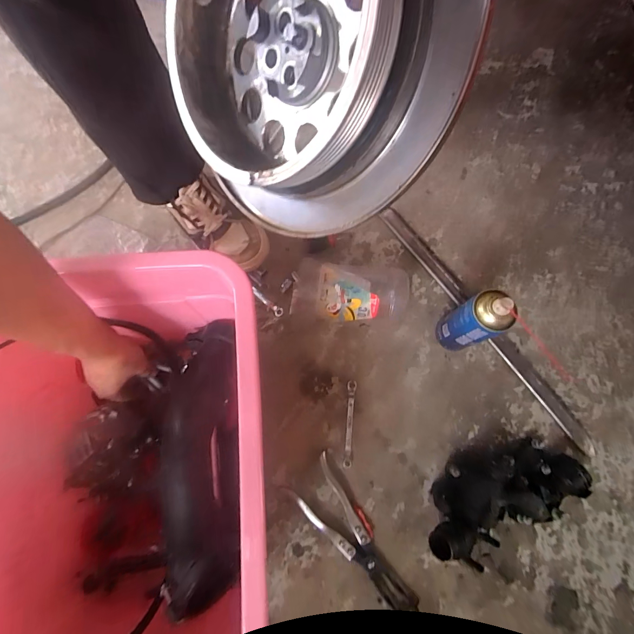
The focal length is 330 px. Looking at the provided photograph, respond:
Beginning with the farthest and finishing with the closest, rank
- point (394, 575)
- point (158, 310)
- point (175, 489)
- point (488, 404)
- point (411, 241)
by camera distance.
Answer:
1. point (411, 241)
2. point (488, 404)
3. point (394, 575)
4. point (158, 310)
5. point (175, 489)

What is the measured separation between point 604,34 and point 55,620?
1531 mm

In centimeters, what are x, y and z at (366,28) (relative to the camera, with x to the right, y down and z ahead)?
(2.2, -12.7, 14.7)

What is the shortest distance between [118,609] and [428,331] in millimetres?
641

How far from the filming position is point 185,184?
1.870 feet

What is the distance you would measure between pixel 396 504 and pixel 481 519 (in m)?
0.126

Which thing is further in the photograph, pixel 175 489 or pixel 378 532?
pixel 378 532

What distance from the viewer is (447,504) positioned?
52.2 centimetres

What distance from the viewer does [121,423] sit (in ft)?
1.500

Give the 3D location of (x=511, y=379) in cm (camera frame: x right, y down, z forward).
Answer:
(34.9, 11.2, 59.9)

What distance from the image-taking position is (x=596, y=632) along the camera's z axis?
507 millimetres

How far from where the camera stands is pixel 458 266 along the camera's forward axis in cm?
65.3

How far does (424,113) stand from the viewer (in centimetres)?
18.4

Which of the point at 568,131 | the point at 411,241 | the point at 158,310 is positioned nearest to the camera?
the point at 158,310

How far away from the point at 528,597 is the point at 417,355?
1.314ft

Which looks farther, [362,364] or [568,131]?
[568,131]

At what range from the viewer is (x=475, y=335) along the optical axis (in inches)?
19.62

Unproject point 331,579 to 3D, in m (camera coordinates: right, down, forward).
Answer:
(0.022, 0.408, 0.519)

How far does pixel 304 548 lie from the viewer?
20.81 inches

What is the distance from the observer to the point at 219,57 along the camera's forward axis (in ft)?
0.786

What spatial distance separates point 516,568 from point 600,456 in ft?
0.770

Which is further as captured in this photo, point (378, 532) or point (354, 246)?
point (354, 246)

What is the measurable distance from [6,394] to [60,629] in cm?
30.2
